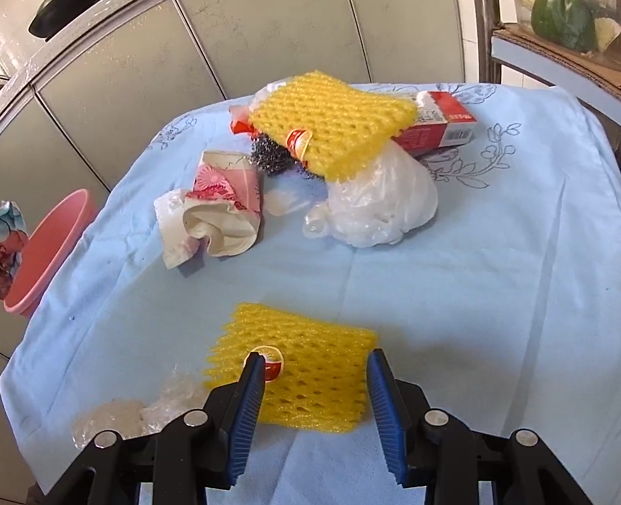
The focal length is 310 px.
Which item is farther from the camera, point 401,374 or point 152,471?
point 401,374

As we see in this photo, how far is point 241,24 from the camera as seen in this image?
58.3 centimetres

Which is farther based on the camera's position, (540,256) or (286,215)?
(286,215)

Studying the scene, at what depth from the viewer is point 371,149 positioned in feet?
0.439

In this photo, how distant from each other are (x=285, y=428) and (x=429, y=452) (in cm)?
8.3

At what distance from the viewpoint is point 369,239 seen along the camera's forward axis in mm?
163

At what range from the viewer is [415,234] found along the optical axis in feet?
0.579

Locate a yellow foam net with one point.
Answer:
(299, 370)

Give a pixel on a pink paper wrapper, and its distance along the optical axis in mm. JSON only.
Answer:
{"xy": [223, 202], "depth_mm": 192}

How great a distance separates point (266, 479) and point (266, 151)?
21.6 cm

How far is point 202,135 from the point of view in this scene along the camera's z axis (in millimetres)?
347

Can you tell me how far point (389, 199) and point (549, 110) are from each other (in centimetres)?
19.8

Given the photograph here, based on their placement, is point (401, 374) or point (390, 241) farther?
point (390, 241)

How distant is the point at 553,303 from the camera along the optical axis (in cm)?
12.2

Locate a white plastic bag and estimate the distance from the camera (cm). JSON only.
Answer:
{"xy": [380, 202], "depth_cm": 14.7}

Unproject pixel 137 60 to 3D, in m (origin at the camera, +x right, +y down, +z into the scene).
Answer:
(-0.397, -0.453, 0.543)

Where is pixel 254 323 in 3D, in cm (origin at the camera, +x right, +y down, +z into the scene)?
(-2.7, 3.4, 14.7)

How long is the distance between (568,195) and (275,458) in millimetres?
233

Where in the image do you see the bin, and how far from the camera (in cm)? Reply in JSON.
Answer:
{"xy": [55, 243], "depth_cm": 42.5}

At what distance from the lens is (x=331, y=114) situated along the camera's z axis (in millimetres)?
144

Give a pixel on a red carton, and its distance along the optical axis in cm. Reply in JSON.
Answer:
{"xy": [441, 120], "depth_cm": 18.7}

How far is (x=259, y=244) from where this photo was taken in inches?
8.22
